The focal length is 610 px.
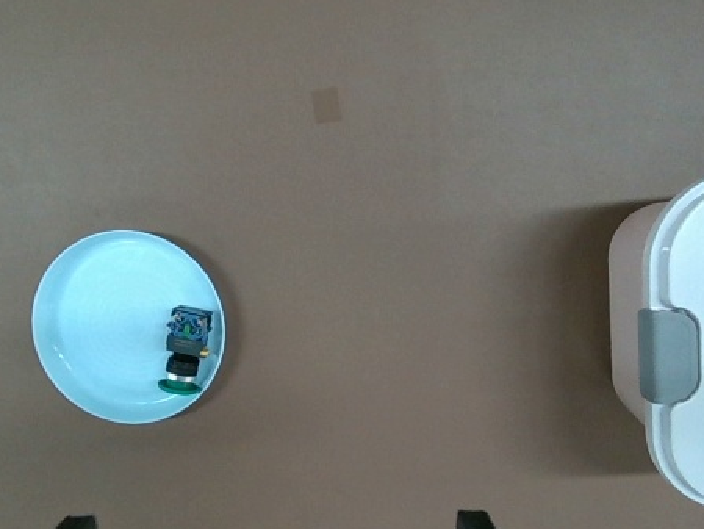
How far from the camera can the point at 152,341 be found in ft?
1.880

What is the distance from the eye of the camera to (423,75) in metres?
0.552

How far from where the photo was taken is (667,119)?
555mm

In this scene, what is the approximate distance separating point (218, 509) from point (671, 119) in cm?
56.1

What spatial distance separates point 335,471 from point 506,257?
263 mm

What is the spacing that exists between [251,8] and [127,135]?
0.161 m

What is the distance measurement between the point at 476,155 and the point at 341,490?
0.344 m

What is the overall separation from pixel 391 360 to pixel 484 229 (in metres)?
0.149

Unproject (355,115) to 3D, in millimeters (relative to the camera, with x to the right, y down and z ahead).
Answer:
(3, -134, 556)

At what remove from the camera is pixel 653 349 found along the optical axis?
42.1 cm

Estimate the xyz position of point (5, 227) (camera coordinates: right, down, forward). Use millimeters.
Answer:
(-334, -36, 565)

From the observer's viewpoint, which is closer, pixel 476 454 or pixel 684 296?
pixel 684 296

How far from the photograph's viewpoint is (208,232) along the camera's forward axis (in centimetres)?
56.5

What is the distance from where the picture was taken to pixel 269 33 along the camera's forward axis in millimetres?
549

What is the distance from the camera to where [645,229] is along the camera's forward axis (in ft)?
1.459

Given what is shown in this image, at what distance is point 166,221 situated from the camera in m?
0.564

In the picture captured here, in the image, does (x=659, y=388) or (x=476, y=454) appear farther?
(x=476, y=454)

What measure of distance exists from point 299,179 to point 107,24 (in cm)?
22.4

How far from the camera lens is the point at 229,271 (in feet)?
1.866

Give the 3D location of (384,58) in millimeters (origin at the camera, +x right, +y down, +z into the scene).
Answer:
(28, -183, 551)
